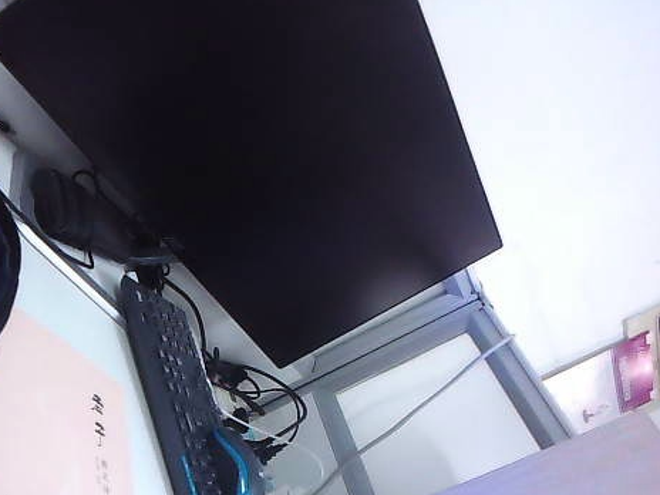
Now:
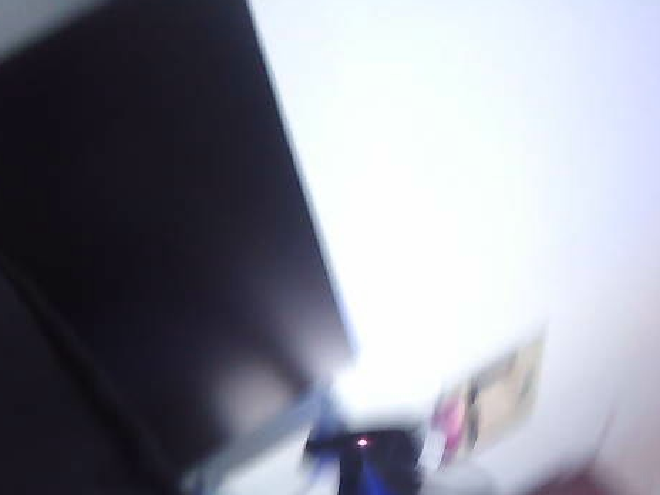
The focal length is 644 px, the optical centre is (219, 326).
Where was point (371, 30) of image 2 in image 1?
out of view
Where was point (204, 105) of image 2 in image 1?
out of view
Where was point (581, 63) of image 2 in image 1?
out of view
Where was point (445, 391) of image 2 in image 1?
[634, 341]
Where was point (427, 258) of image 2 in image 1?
[609, 174]
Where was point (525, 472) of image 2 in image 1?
out of view
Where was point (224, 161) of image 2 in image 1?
[363, 34]
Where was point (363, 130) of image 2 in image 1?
[528, 20]
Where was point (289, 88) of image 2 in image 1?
out of view
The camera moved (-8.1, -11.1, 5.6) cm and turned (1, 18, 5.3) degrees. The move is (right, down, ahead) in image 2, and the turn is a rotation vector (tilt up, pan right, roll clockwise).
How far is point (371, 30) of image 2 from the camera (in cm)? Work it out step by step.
In image 1: out of view, so can't triangulate
Depth by eye: about 58.2 cm
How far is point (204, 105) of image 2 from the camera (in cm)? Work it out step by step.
In image 1: out of view, so can't triangulate
Depth by eye: about 47.1 cm
